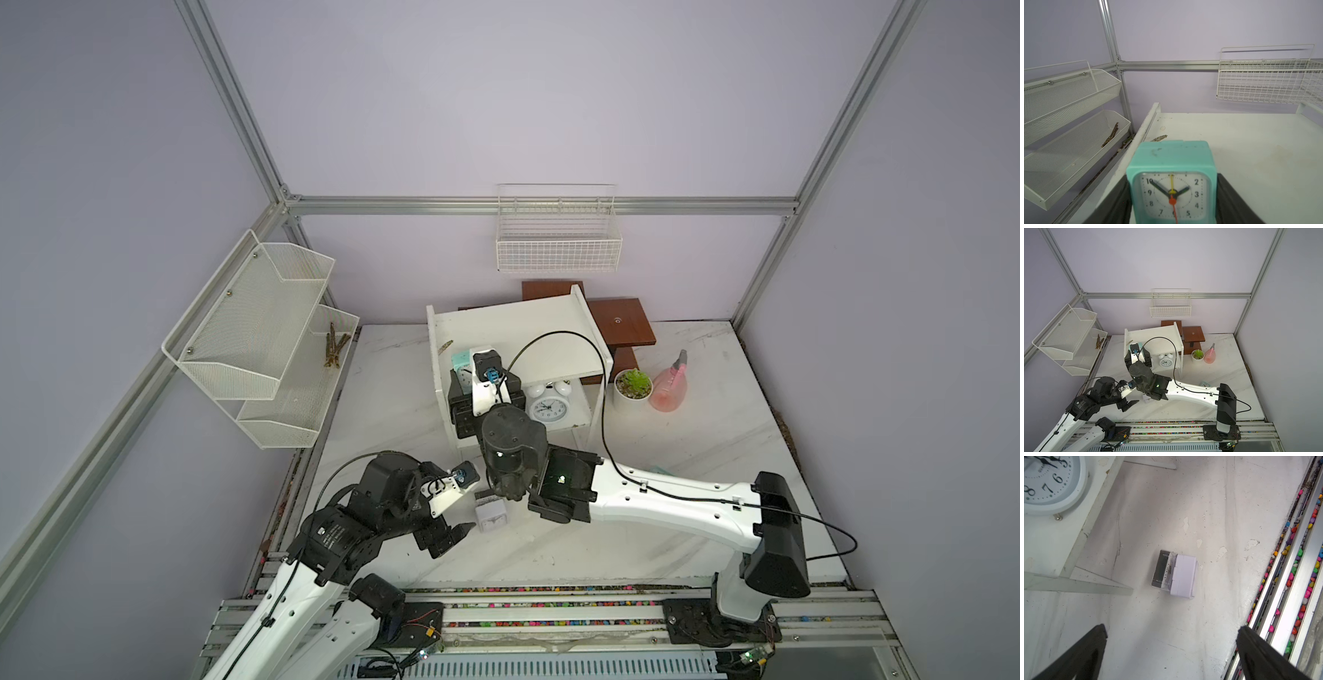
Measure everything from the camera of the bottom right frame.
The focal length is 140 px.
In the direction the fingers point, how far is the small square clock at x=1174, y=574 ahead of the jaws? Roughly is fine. 0.12 metres
